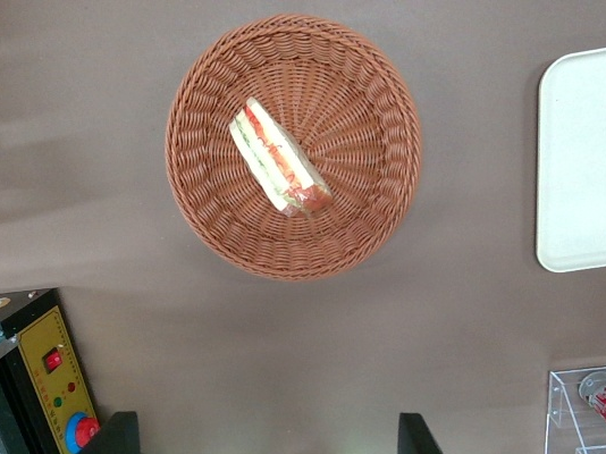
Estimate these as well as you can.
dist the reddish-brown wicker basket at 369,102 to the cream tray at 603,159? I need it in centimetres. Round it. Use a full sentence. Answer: The distance of the reddish-brown wicker basket at 369,102 from the cream tray at 603,159 is about 30 cm.
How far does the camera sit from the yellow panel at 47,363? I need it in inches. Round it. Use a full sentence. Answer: Measured from the camera, the yellow panel at 47,363 is 23 in away.
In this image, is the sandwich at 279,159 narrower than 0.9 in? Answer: No.
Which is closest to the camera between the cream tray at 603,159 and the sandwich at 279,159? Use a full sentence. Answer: Between the cream tray at 603,159 and the sandwich at 279,159, the one closer to the camera is the sandwich.
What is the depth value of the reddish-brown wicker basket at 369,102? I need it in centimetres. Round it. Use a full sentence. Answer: The range from the camera to the reddish-brown wicker basket at 369,102 is 52 cm.
